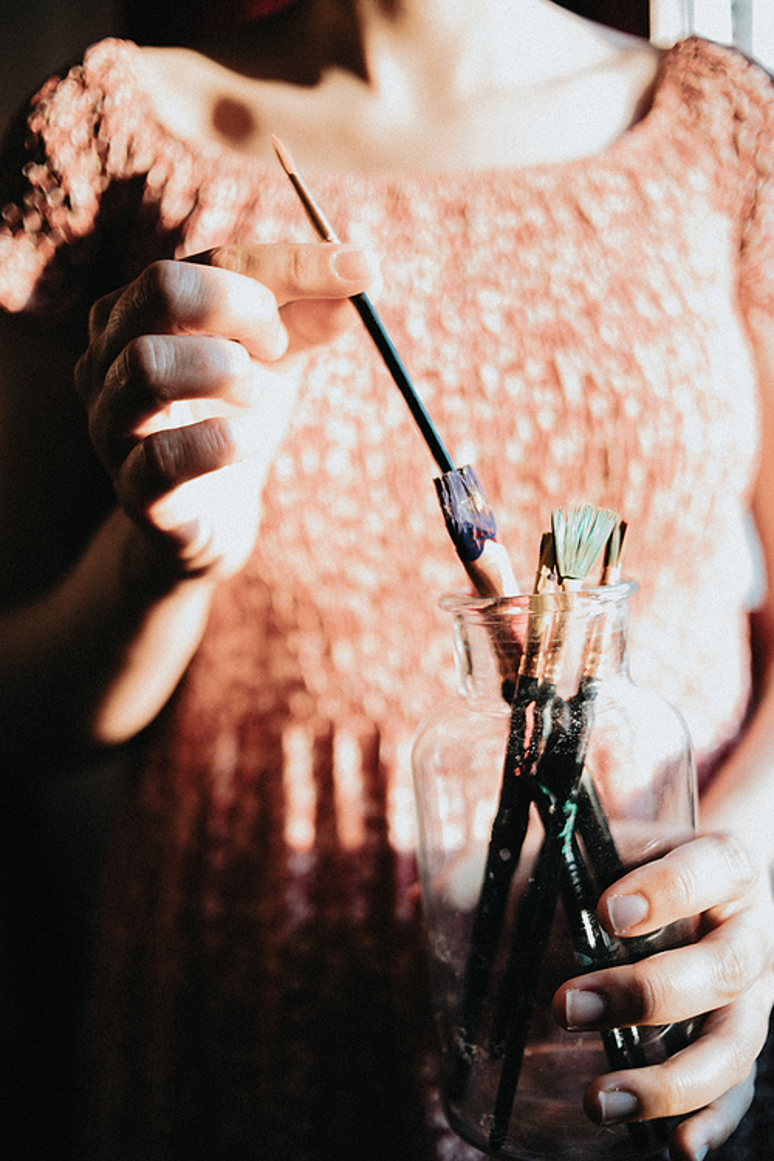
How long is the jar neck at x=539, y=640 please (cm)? 5.0 cm.
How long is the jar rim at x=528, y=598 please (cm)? 5.6 cm.
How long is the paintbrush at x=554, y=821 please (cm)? 17.6 cm.
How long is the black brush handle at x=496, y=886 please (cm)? 11.7 cm.
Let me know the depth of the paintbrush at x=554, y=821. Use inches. 9.6 in.
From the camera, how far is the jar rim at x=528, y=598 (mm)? 248 mm.
